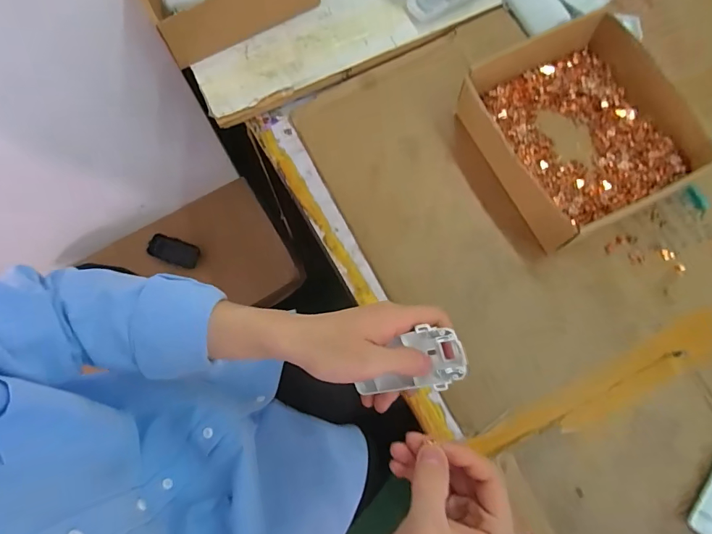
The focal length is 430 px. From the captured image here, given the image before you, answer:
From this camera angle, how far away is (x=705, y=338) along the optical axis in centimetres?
43.3

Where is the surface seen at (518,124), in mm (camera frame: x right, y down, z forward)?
(184, -161, 497)

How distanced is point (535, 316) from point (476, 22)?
0.375 meters

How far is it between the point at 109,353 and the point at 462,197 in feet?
1.294

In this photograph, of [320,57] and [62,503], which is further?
[320,57]

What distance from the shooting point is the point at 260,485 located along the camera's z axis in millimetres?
425

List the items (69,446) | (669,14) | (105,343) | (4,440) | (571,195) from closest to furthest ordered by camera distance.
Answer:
(4,440) → (69,446) → (105,343) → (571,195) → (669,14)

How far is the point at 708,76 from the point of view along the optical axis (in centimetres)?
53.1

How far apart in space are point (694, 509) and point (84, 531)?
490 mm

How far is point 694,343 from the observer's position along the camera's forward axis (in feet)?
1.418

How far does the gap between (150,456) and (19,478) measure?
0.177m

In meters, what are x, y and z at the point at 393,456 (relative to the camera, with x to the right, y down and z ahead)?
(0.027, 0.136, 0.302)

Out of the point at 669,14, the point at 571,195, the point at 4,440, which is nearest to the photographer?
the point at 4,440

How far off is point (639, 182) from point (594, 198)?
5.5cm

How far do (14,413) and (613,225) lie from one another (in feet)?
1.839

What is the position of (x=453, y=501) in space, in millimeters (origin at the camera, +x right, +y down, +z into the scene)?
(69, 168, 301)

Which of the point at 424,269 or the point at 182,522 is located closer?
the point at 182,522

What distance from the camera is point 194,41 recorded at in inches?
19.93

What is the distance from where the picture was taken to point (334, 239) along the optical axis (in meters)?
0.493

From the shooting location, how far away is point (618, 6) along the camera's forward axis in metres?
0.550

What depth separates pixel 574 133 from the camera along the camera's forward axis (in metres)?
0.505

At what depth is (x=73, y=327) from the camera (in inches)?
13.64

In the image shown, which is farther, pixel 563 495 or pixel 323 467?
pixel 323 467
